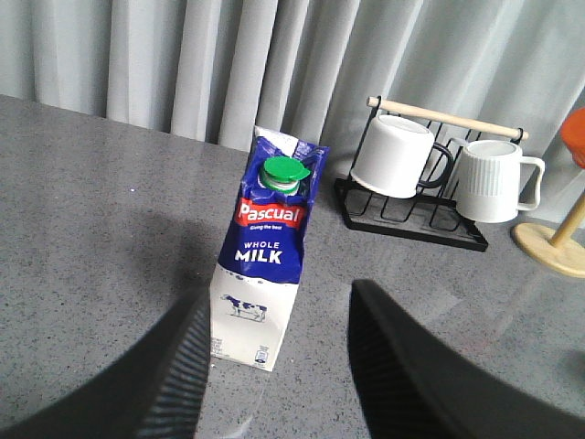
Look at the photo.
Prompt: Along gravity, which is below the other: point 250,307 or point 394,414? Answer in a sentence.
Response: Of point 250,307 and point 394,414, point 250,307 is lower.

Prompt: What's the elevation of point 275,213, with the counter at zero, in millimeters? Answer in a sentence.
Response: Point 275,213 is 158 mm above the counter.

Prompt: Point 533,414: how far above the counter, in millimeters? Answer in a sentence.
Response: Point 533,414 is 287 mm above the counter.

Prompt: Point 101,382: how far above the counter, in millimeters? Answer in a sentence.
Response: Point 101,382 is 266 mm above the counter.

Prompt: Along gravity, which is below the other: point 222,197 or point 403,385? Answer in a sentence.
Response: Of point 222,197 and point 403,385, point 222,197 is lower.

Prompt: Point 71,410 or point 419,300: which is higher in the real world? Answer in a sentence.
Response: The one that's higher is point 71,410.

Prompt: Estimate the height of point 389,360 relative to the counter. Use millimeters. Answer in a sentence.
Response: Relative to the counter, the height of point 389,360 is 273 mm.

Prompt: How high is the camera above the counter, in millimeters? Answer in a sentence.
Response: The lens's height over the counter is 336 mm.

